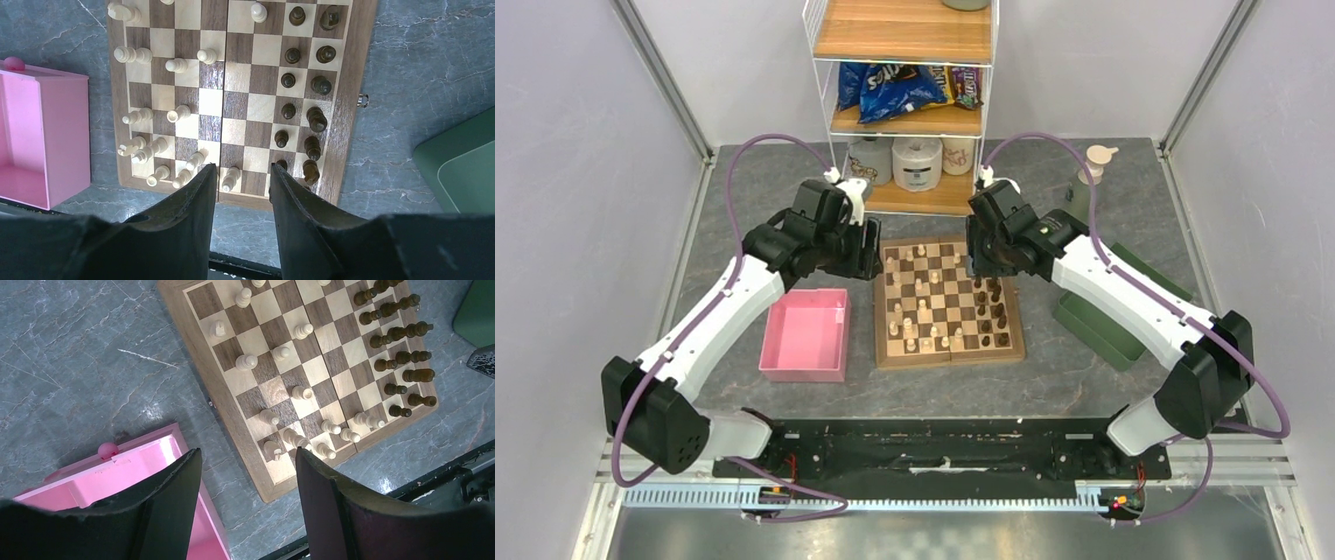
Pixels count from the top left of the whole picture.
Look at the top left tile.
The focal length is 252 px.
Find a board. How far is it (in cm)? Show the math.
Pixel: (257, 108)
Opposite edges: (113, 104), (356, 104)
Size in pixels = 356 - 113 = 243 px
Real size: about 28.5 cm
Depth = focal length * real size / size in pixels = 252 * 28.5 / 243 = 29.6 cm
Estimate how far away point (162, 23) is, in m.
0.27
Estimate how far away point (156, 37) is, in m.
0.28
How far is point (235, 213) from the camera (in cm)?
35.3
